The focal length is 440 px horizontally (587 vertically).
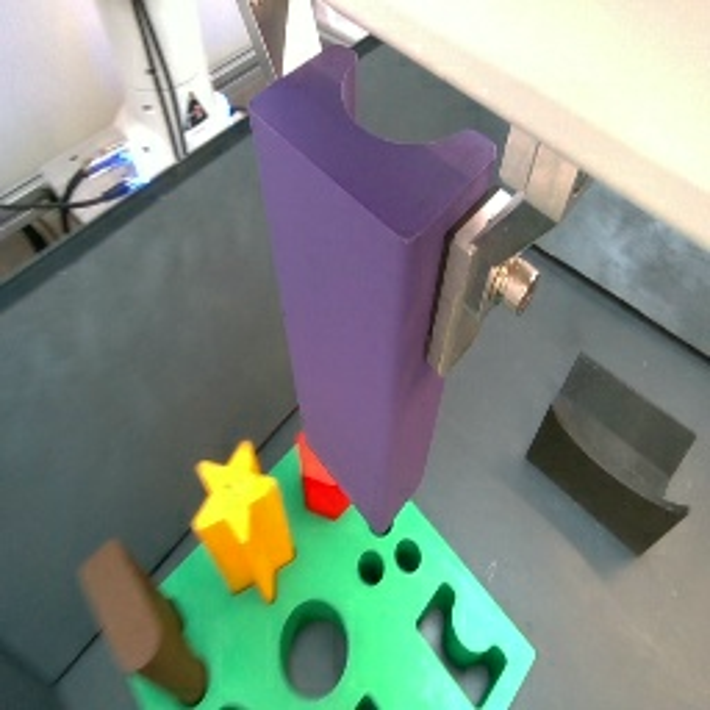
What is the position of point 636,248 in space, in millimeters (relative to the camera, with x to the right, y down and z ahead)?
(361, -103, 536)

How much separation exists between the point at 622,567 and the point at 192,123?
24.11 inches

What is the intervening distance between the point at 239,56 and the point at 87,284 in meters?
0.671

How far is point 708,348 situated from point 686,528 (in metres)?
0.183

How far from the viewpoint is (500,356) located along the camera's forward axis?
20.34 inches

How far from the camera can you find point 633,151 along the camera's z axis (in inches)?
2.39

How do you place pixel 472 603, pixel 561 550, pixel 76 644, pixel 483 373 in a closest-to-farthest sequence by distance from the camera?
pixel 472 603 → pixel 76 644 → pixel 561 550 → pixel 483 373

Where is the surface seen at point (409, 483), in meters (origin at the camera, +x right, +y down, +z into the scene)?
(0.032, 0.049, 0.226)

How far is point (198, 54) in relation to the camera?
1.776 feet

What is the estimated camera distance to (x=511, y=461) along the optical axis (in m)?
0.453

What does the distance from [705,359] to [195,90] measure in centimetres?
67.2

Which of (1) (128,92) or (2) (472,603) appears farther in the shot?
(1) (128,92)

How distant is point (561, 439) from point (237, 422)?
31.5cm

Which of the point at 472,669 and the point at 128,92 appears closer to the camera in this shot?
the point at 472,669

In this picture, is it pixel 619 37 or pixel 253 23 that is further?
pixel 253 23

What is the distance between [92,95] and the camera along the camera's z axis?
74.7cm

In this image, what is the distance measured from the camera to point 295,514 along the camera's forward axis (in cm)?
37.7

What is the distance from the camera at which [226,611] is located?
0.340m

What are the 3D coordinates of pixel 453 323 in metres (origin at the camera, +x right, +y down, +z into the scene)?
(0.032, -0.008, 0.130)

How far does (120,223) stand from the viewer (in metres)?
0.385

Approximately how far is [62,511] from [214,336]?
170mm

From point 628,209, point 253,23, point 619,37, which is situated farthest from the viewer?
point 628,209

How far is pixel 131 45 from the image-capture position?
0.486 m
